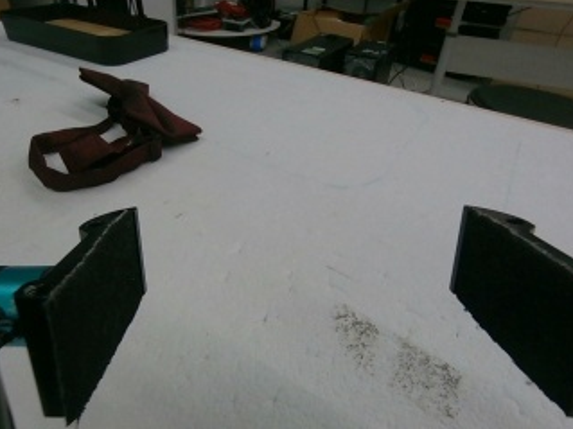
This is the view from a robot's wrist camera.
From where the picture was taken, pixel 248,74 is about 41 cm away.
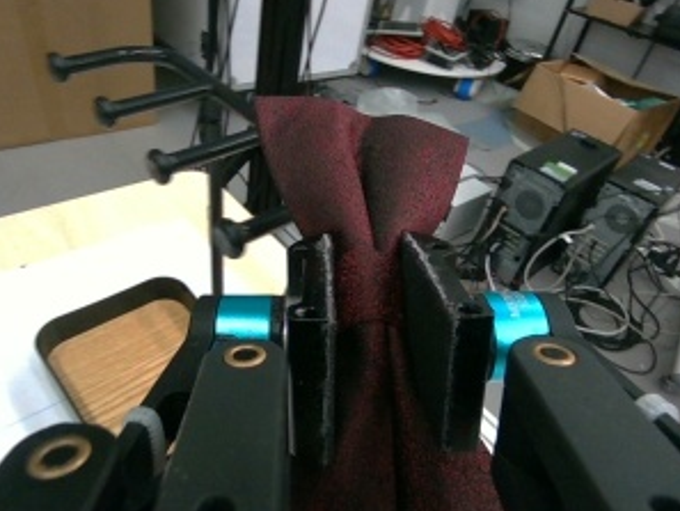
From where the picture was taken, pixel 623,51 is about 273 cm away.
